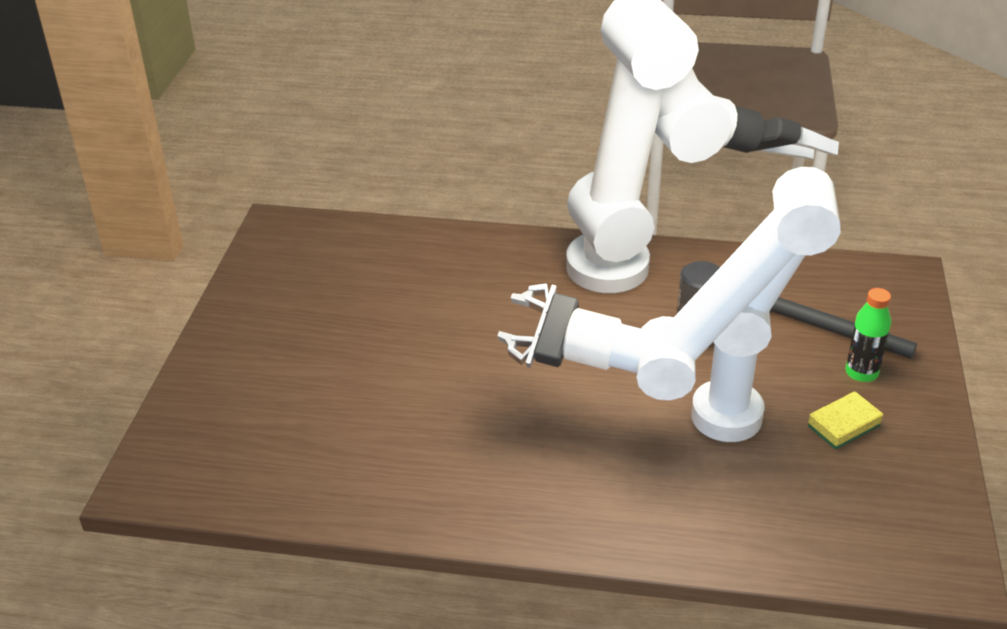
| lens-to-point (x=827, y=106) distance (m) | 2.92 |
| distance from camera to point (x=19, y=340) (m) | 3.01 |
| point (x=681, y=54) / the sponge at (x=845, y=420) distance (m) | 0.56 |
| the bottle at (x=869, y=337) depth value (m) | 1.75 |
